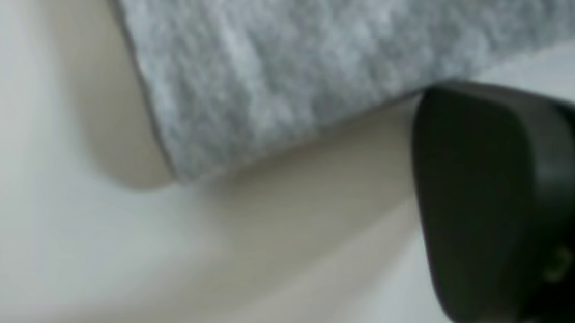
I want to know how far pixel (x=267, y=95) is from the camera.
11.5 centimeters, roughly.

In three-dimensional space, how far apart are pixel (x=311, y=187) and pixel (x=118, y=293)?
The distance is about 5.1 centimeters.

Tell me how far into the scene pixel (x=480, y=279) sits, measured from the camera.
Close to 7.9 centimeters.

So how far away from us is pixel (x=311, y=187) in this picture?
Somewhere near 12.1 centimeters.

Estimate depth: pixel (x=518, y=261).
It's 7.2 centimeters away.

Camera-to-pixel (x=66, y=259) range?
I'd estimate 12.6 centimeters.

